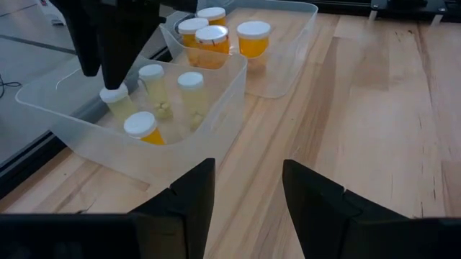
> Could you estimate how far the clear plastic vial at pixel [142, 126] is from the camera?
194 mm
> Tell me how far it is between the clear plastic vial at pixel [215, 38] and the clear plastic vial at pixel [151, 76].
100 mm
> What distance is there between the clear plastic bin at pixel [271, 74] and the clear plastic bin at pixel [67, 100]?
270 mm
